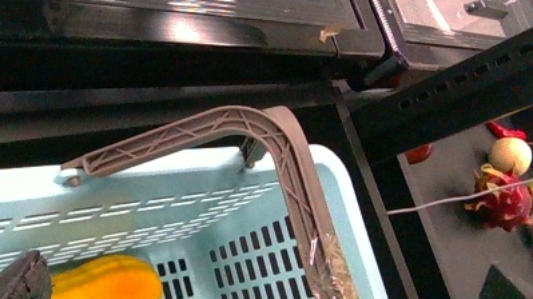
- How big is the gap between the gripper tips and the mango? A rough figure will do.
- Around 364 millimetres to the mango.
